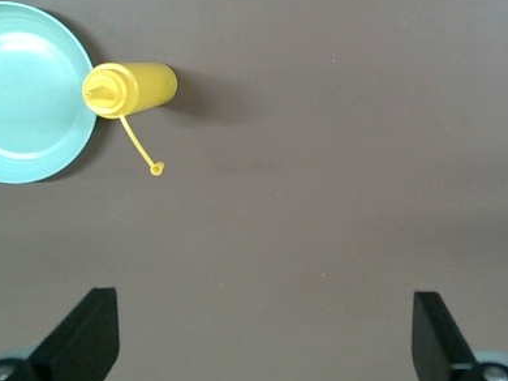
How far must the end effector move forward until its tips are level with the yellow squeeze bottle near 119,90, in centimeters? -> 26.3 centimeters
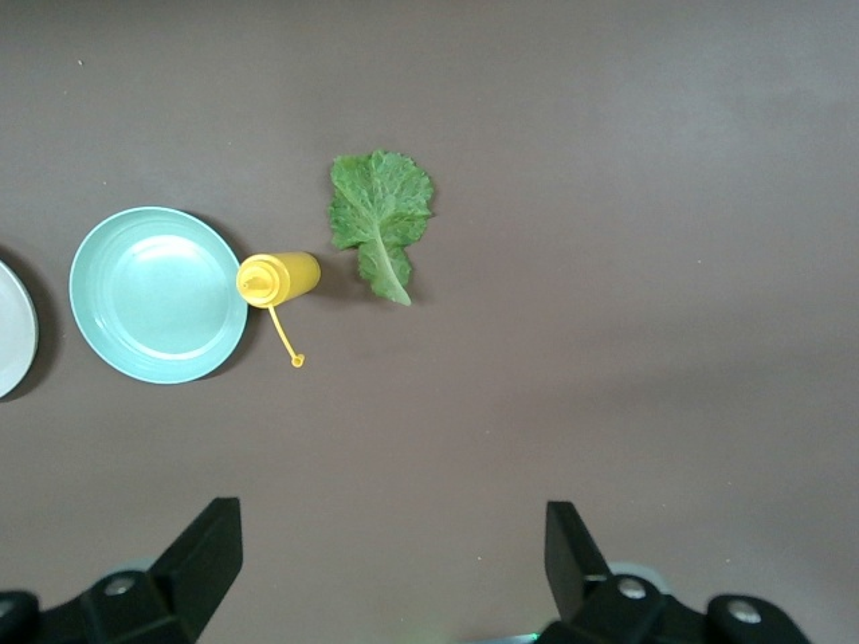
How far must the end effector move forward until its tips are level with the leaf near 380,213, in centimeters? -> 41.8 centimeters
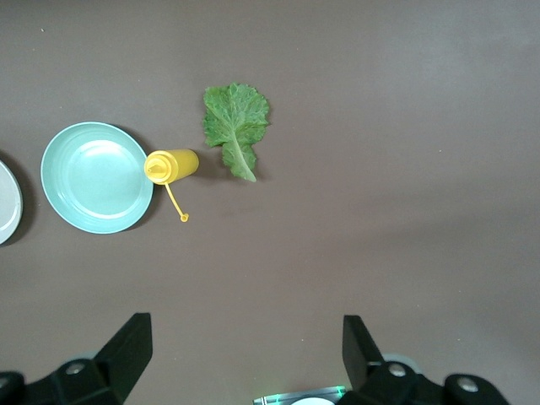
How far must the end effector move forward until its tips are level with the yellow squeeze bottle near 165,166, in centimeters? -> 28.8 centimeters
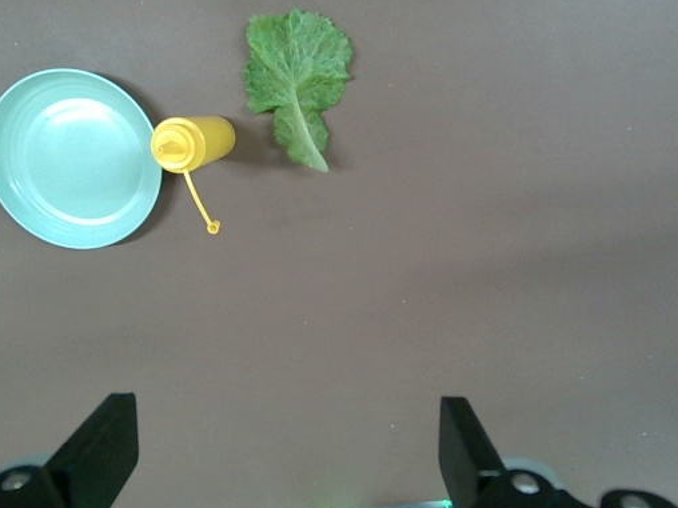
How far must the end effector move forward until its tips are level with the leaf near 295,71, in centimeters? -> 39.9 centimeters
